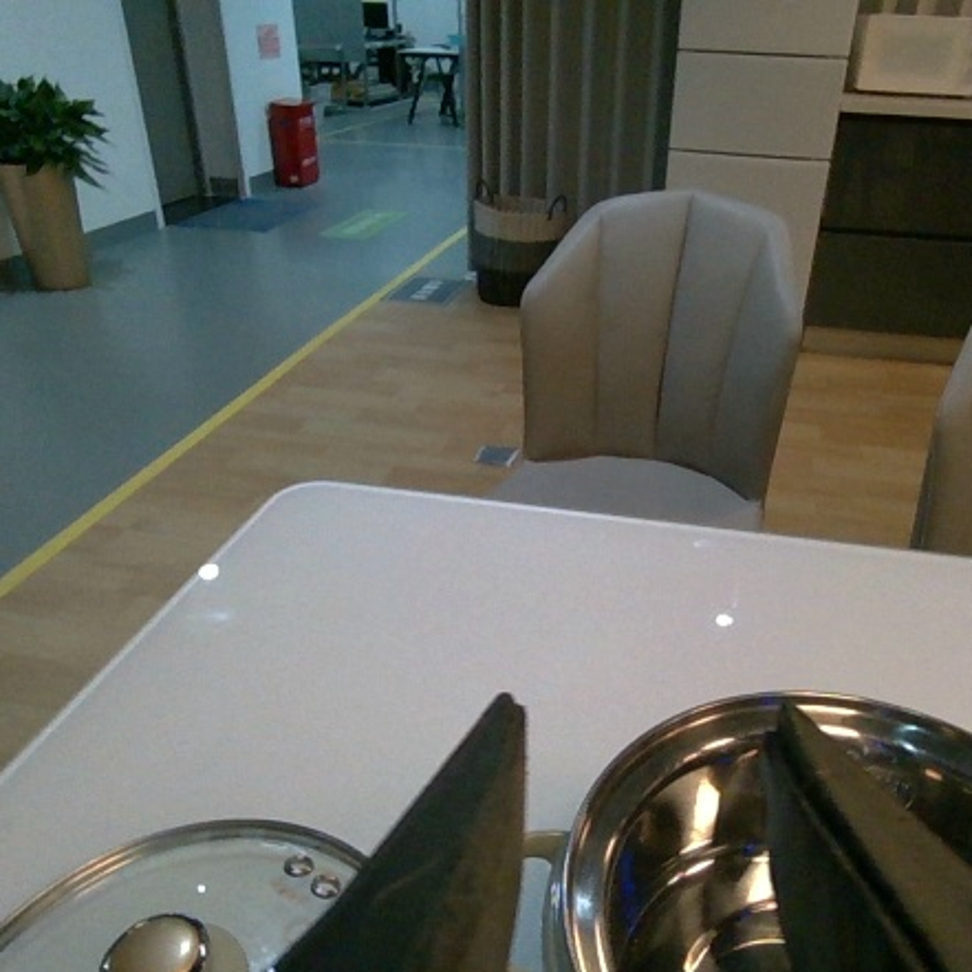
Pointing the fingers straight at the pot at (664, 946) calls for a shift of 3.7 cm to the right and 28.5 cm down.
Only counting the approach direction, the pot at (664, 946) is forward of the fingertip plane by 17.3 cm.
